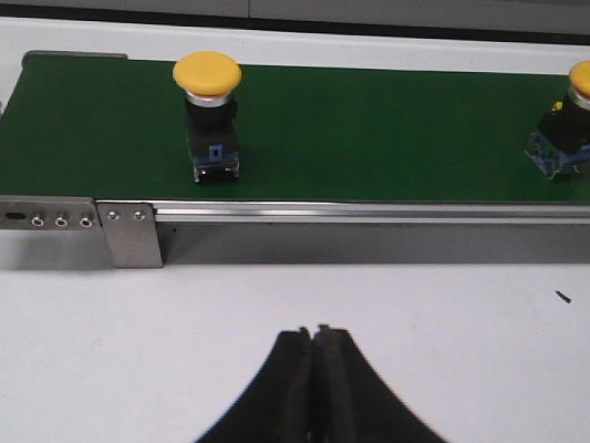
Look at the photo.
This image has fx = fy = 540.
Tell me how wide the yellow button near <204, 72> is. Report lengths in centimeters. My estimate is 3.9 cm.
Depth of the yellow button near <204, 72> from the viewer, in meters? About 0.317 m.
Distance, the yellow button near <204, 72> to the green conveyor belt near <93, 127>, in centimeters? That's roughly 11.1 cm.
